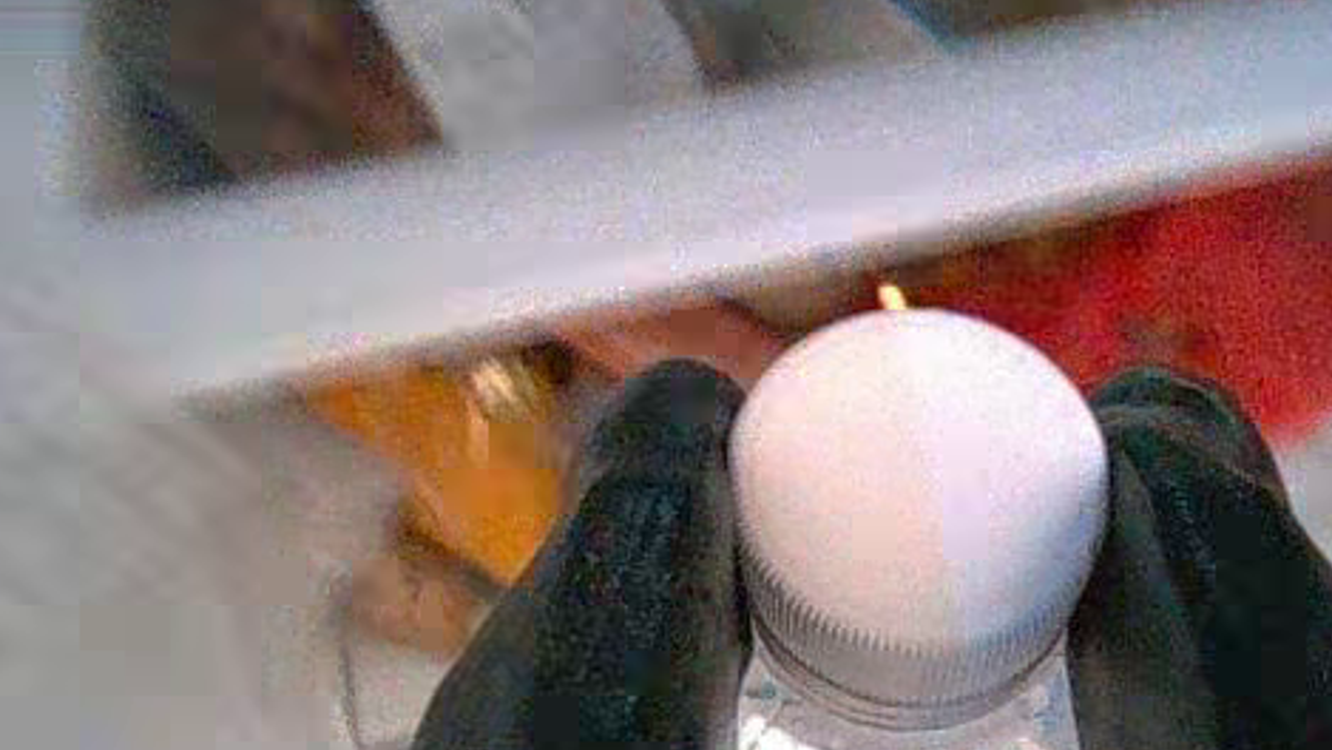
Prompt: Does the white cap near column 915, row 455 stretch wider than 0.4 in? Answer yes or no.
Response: yes

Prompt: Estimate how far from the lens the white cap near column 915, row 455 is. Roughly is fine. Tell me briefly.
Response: The depth of the white cap near column 915, row 455 is 8 cm.

